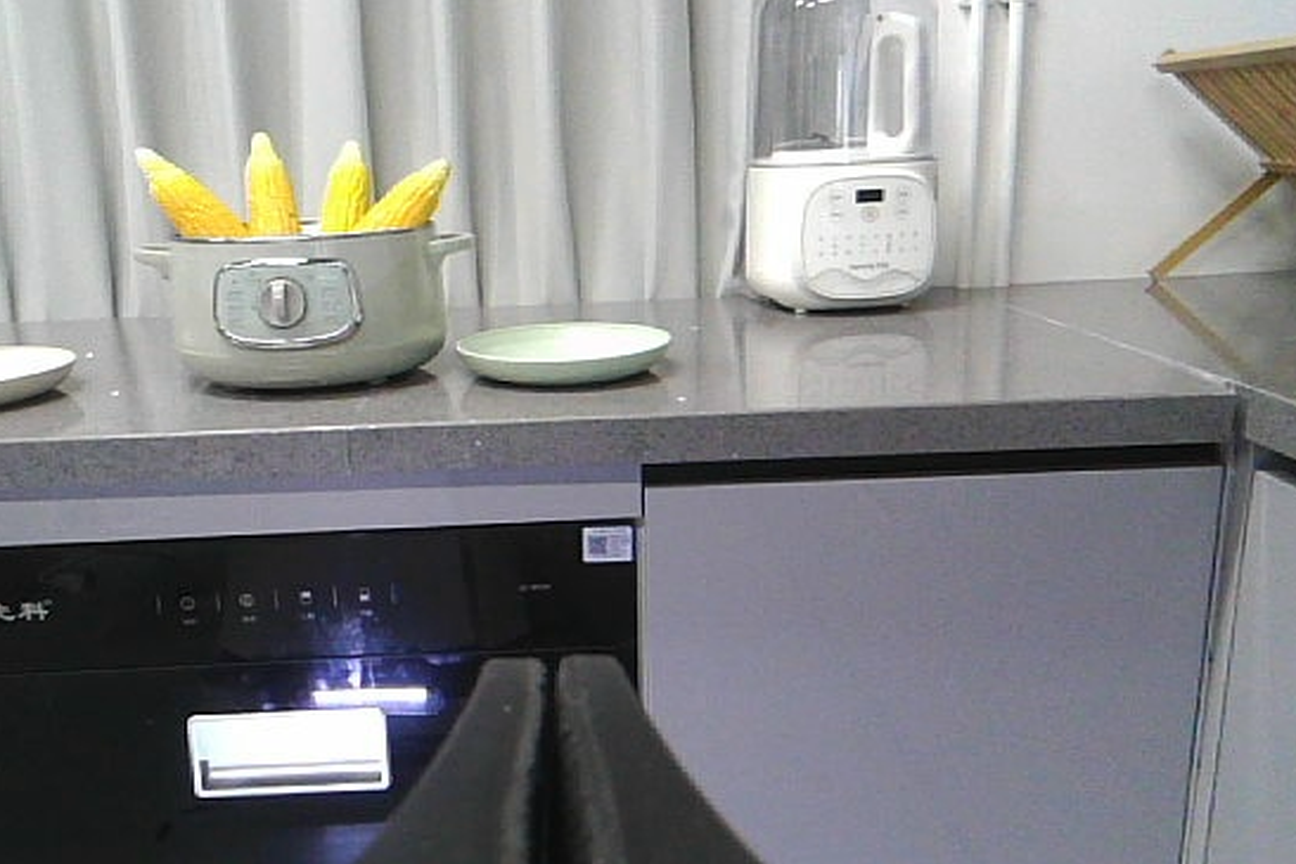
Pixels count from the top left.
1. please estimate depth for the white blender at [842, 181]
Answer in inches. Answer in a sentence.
Along the camera's viewing axis, the white blender at [842, 181] is 50 in out.
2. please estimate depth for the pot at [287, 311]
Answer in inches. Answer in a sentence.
Along the camera's viewing axis, the pot at [287, 311] is 38 in out.
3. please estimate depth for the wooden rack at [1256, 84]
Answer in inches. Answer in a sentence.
Along the camera's viewing axis, the wooden rack at [1256, 84] is 48 in out.
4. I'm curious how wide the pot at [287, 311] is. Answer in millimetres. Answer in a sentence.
The physical width of the pot at [287, 311] comes out to 124 mm.
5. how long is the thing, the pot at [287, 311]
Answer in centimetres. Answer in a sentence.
The longest side of the pot at [287, 311] is approximately 23 cm.
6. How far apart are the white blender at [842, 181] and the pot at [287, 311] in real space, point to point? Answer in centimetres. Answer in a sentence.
The segment joining the white blender at [842, 181] and the pot at [287, 311] has a length of 64 cm.
